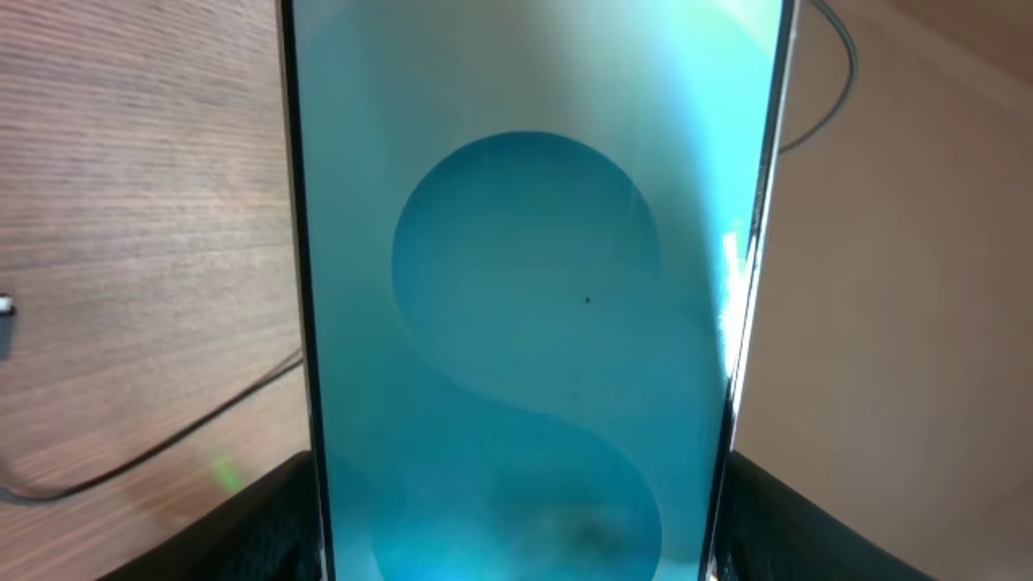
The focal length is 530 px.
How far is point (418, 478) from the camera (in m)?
0.091
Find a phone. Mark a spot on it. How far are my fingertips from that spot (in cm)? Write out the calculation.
Where the fingertips would meet: at (512, 477), depth ~ 9.5 cm
Phone: at (533, 137), depth ~ 7.6 cm
Forward = object depth - fingertip depth = 7.6 - 9.5 = -1.9 cm
Right of the fingertips ~ 0.3 cm
Down from the fingertips ~ -5.6 cm
Straight-line distance = sqrt(forward**2 + right**2 + down**2) = sqrt((-1.9)**2 + 0.3**2 + (-5.6)**2) = 5.9 cm
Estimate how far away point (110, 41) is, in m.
0.144
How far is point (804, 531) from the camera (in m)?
0.064
